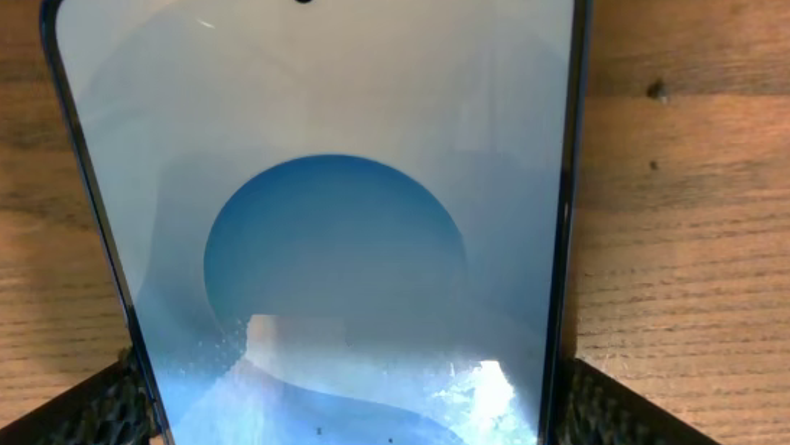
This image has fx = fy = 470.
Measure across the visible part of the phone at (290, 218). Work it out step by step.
Real size ≈ 8.1 cm
Edges: (97, 218), (571, 218)
Size in pixels = 571 − 97 = 474 px
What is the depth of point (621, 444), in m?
0.074
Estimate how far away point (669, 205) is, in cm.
8.2
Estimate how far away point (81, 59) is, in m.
0.070
